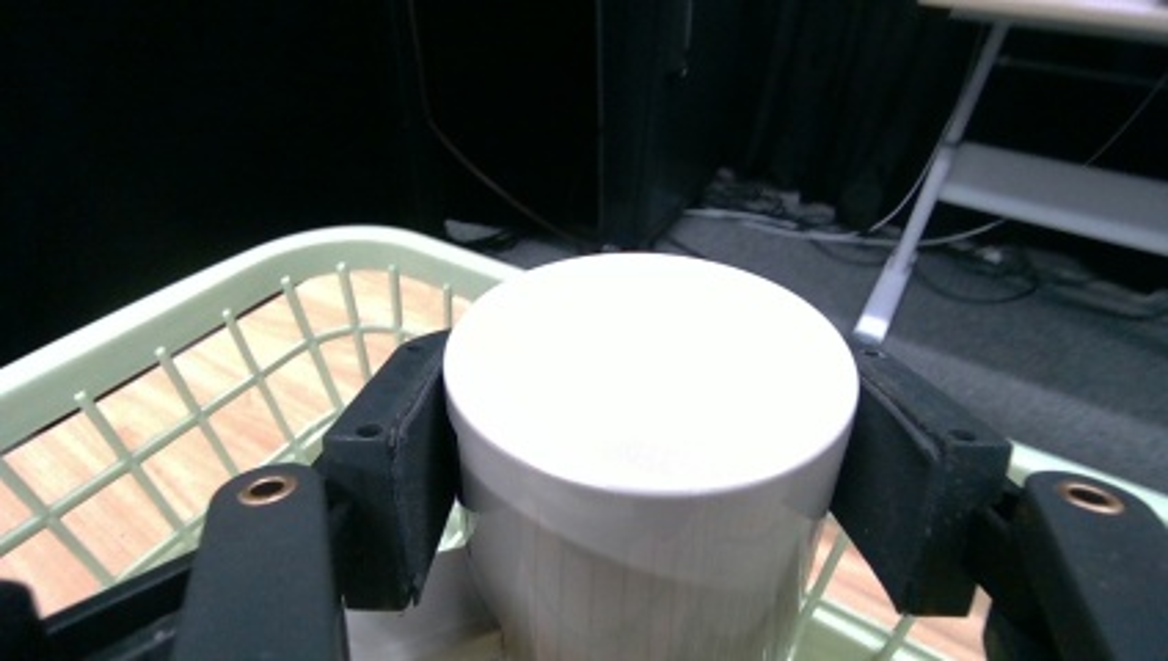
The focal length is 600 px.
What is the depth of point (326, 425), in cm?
29.9
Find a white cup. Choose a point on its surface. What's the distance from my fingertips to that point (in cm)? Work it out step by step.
Where the fingertips would meet: at (630, 365), depth ≈ 11.2 cm
White cup: at (654, 386), depth ≈ 7.8 cm
Ahead = object depth - fingertip depth = 7.8 - 11.2 = -3.4 cm
Right of the fingertips ≈ 0.0 cm
Down from the fingertips ≈ 0.1 cm
Distance = √(ahead² + right² + down²) = √((-3.4)² + 0.0² + 0.1²) = 3.4 cm
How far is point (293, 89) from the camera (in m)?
1.111
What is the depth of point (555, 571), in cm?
7.3
